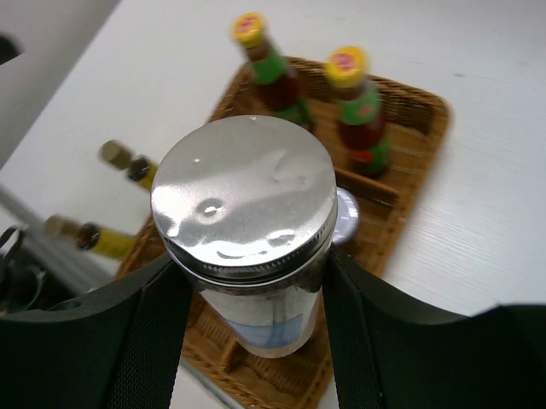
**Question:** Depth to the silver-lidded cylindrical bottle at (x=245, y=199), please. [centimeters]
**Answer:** Depth: 9.7 cm.

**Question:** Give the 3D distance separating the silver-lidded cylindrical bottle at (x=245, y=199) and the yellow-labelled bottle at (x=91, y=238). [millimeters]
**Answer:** About 378 mm, straight-line.

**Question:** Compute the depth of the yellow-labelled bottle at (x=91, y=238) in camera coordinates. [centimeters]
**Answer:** Somewhere near 40.6 cm.

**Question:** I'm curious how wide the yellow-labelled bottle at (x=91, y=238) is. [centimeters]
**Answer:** I'd put it at 3.3 cm.

